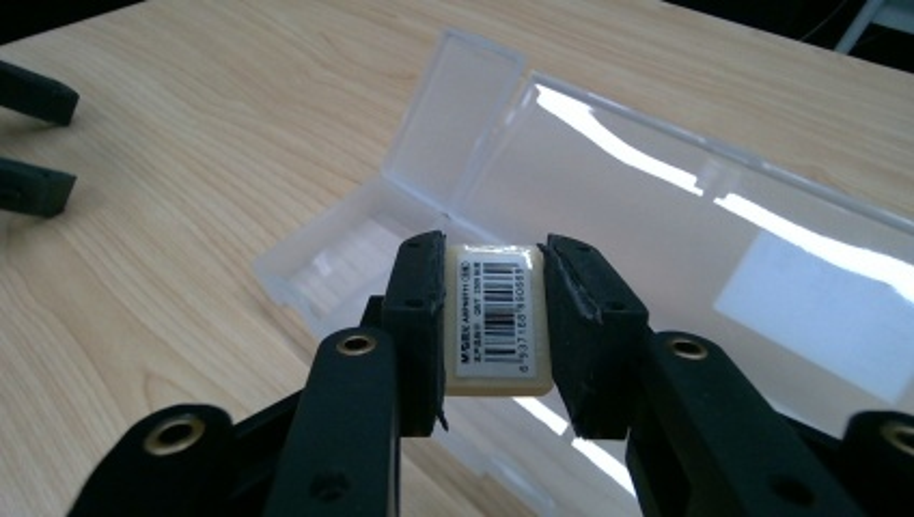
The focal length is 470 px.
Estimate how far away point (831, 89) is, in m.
0.314
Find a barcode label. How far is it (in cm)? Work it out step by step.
Pixel: (492, 274)
Endpoints: (458, 314), (531, 314)
Span in pixels = 531 - 458 = 73 px
Real span: about 1.5 cm
Depth = focal length * real span / span in pixels = 470 * 1.5 / 73 = 9.7 cm
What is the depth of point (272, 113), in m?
0.285
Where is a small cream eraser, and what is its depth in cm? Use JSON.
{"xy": [496, 328], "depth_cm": 9.4}
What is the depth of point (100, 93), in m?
0.299
